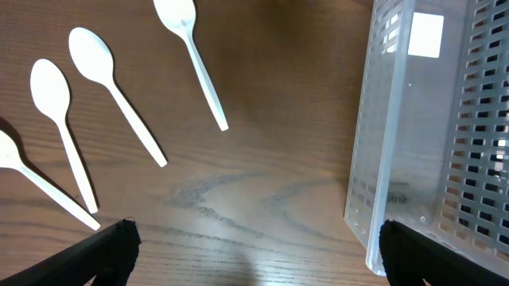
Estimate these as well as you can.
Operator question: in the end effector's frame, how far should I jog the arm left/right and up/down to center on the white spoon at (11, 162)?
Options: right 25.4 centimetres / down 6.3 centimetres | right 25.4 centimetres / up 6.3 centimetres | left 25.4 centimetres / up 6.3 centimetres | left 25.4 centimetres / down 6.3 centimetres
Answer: left 25.4 centimetres / down 6.3 centimetres
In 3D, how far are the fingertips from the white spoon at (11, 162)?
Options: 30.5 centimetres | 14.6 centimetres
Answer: 30.5 centimetres
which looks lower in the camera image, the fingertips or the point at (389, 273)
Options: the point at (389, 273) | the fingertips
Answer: the point at (389, 273)
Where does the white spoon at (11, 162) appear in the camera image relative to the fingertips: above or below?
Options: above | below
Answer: above
